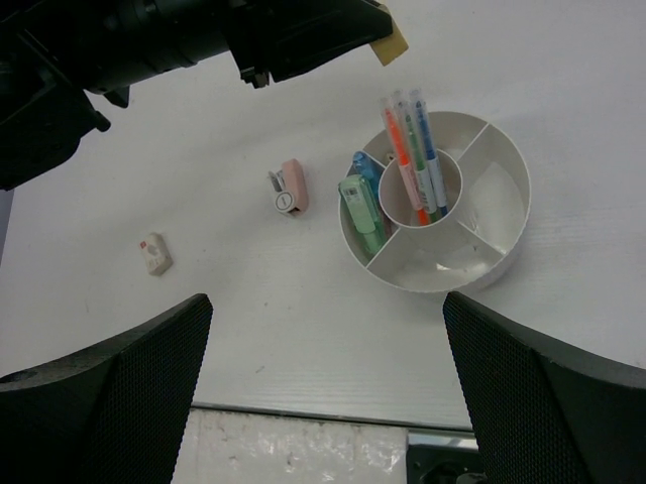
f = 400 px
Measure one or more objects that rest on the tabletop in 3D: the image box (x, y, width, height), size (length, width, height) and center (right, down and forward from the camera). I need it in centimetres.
- pink stapler: [268, 159, 41, 57], [6.1, 3.6, 2.6], [-3.6, -6.0, 46.3] cm

